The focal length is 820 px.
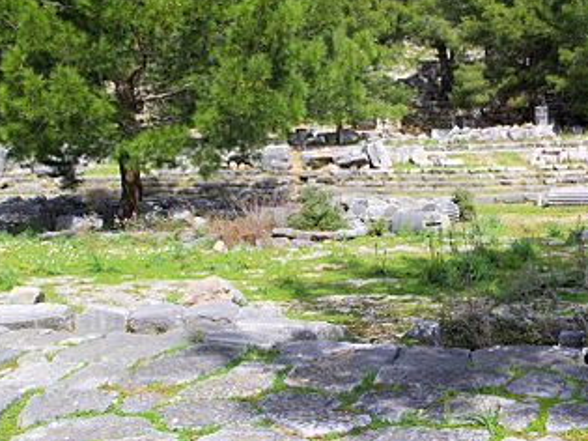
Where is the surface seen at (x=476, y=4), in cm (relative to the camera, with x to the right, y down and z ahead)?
(699, -833, 3069)

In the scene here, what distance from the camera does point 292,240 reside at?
12481 mm

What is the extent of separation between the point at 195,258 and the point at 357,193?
913 cm

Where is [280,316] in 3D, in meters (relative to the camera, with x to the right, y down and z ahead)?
(-0.09, 0.80, 7.00)

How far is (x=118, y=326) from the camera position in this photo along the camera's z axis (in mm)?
6633

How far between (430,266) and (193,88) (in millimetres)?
6801

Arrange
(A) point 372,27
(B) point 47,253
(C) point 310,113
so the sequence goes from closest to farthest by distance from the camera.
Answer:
(B) point 47,253, (C) point 310,113, (A) point 372,27

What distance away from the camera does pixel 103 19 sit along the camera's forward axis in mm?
12987

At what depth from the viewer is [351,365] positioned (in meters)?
4.80

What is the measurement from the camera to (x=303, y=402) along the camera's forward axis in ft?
14.1

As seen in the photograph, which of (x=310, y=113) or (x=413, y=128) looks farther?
(x=413, y=128)

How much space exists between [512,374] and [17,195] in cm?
2063

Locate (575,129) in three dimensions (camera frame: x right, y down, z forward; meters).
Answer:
(10.49, -3.41, 29.24)

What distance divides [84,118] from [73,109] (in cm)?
35

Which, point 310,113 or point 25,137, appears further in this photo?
point 310,113

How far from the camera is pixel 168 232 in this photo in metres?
13.6

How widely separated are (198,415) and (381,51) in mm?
23900

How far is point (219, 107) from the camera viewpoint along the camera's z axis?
1316cm

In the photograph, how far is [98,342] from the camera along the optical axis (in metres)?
5.77

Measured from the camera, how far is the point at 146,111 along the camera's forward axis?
1510 cm

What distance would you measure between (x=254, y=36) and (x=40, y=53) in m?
3.11

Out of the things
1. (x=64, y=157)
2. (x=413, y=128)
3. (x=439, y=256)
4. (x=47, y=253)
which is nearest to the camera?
(x=439, y=256)

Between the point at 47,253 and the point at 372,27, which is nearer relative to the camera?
the point at 47,253
